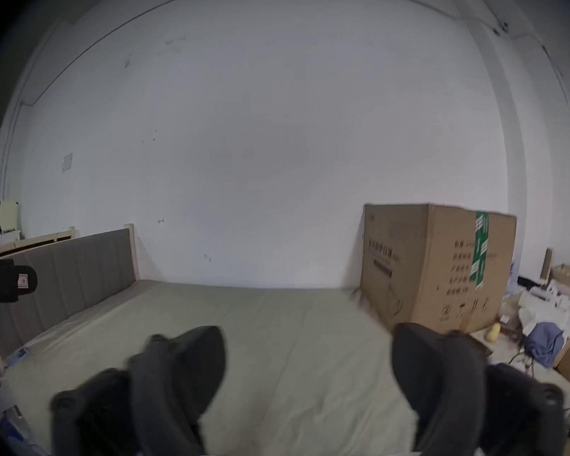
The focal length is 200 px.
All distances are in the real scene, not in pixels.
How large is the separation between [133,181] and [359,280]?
1.635 meters

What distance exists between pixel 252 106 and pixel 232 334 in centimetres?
116.7

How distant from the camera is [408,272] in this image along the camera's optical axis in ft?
1.925

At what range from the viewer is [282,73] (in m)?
1.021

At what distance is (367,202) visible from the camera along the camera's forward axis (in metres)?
1.085

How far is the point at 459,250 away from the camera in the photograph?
0.483 meters

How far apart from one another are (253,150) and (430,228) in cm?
95.3

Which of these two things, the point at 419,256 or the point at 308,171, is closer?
the point at 419,256

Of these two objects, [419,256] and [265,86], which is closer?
[419,256]

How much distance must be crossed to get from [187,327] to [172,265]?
622mm

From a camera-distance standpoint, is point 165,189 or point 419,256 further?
point 165,189

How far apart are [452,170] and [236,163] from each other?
1391 mm

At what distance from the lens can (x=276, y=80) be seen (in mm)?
1029

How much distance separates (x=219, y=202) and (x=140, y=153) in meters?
0.730

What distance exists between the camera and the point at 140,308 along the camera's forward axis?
0.777 meters

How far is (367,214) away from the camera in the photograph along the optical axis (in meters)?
1.054

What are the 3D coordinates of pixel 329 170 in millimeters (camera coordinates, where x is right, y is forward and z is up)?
(242, 1078, 319)

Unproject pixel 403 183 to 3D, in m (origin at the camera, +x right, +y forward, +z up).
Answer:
(0.702, 1.056, 0.276)

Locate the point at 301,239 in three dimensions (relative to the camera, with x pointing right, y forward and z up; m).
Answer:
(0.089, 1.127, -0.065)

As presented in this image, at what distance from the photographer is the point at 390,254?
2.440 feet

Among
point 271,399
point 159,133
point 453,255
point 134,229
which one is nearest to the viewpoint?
point 271,399

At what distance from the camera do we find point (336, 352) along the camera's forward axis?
21.96 inches

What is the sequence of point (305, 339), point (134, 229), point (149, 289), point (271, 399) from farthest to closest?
point (134, 229) > point (149, 289) > point (305, 339) > point (271, 399)
